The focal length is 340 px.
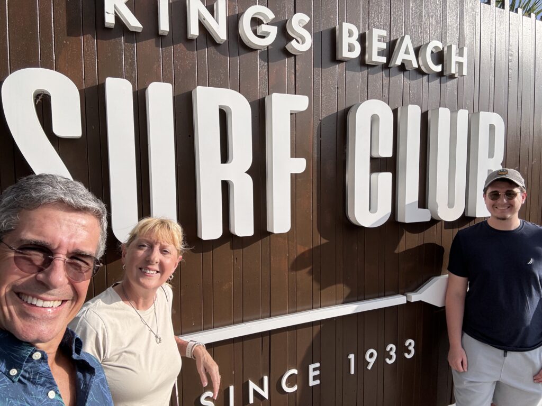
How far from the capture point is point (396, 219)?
102 inches

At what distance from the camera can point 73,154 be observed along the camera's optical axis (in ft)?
5.68

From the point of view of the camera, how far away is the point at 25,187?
2.84 ft

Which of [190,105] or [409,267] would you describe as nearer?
[190,105]

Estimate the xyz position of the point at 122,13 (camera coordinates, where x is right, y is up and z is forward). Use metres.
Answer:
(-0.76, 0.97, 1.74)

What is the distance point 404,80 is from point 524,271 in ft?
5.13

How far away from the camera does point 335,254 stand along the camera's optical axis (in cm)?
245

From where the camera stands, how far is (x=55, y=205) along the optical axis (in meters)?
0.87

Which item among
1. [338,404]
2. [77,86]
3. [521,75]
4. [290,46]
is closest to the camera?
[77,86]

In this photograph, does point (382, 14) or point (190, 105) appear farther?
point (382, 14)

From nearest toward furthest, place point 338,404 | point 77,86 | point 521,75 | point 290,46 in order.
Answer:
point 77,86, point 290,46, point 338,404, point 521,75

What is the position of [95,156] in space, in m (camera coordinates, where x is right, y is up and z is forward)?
(-0.92, 0.25, 1.78)

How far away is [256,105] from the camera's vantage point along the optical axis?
6.98 feet

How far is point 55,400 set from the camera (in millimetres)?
854

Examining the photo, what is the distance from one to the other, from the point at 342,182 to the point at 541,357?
179 cm

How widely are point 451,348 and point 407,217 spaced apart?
3.32ft

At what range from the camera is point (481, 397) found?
2365 millimetres

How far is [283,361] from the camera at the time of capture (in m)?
2.36

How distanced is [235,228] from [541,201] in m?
3.16

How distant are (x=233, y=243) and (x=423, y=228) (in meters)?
1.58

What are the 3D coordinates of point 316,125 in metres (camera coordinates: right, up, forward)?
(0.31, 0.53, 2.31)

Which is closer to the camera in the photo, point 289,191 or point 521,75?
point 289,191

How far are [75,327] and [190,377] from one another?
3.34ft
